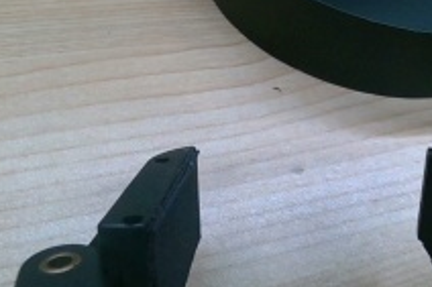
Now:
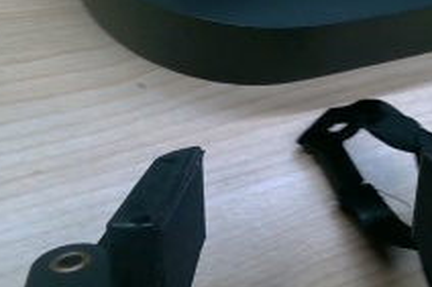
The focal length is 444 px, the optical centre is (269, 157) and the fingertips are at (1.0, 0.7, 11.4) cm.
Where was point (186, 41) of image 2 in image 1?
[324, 40]
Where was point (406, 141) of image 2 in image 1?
out of view
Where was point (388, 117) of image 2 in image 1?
out of view
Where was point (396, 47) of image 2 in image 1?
out of view
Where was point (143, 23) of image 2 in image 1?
[278, 16]
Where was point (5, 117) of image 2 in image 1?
[132, 112]
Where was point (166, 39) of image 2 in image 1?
[302, 37]
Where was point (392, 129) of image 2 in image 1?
out of view
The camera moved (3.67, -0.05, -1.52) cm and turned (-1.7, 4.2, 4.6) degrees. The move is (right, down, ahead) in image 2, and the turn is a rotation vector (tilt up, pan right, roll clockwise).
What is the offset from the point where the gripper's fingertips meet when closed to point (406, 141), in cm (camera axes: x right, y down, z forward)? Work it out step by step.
Same point in image 1: out of view, so can't triangulate
Estimated depth ≈ 13.0 cm
Right of the camera = (x − centre x) × depth ÷ focal length = (406 − 269) × 13.0 ÷ 444 = 4.0 cm
Down from the camera = (y − centre y) × depth ÷ focal length = (141 − 157) × 13.0 ÷ 444 = -0.5 cm
Offset = (right, down, depth) − fingertips = (4.0, -0.5, 13.0) − (1.0, 0.7, 11.4) = (3.0, -1.2, 1.6) cm
Would the fingertips close on that exact spot? no
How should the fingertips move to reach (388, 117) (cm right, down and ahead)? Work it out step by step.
Same point in image 1: out of view, so can't triangulate
Estimated depth ≈ 13.6 cm
Right of the camera = (x − centre x) × depth ÷ focal length = (388 − 269) × 13.6 ÷ 444 = 3.6 cm
Down from the camera = (y − centre y) × depth ÷ focal length = (117 − 157) × 13.6 ÷ 444 = -1.2 cm
Offset = (right, down, depth) − fingertips = (3.6, -1.2, 13.6) − (1.0, 0.7, 11.4) = (2.6, -1.9, 2.2) cm
Would the fingertips close on that exact spot? no
